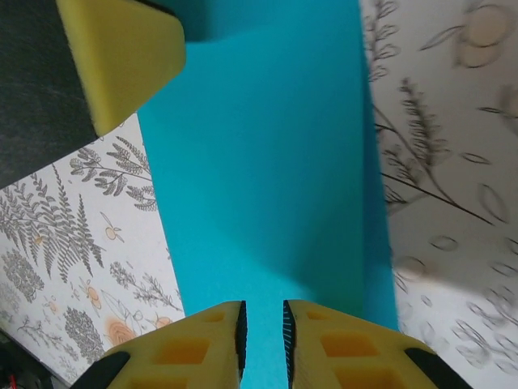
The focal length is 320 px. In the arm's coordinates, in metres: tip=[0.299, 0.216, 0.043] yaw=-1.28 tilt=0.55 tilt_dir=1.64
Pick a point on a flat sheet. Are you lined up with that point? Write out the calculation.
Flat sheet: at (268, 146)
Spot straight below the gripper: (309, 263)
Error right in the picture ≈ -0.016 m
Error up in the picture ≈ 0.043 m
Picture right, in the arm's axes = (cos(yaw), sin(yaw)) = (cos(-1.28), sin(-1.28)) = (0.287, -0.958)
Picture up, in the arm's axes = (-sin(yaw), cos(yaw)) = (0.958, 0.287)
Move = error right * picture right + error up * picture up = -0.016 * (0.287, -0.958) + 0.043 * (0.958, 0.287) = (0.037, 0.028) m
Target = tip + move = (0.299, 0.216) + (0.037, 0.028) = (0.336, 0.244) m
Distance to move = sqrt(0.037^2 + 0.028^2) = 0.046 m
Lined up (within 0.02 m)? 0.046 >= 0.02, so no
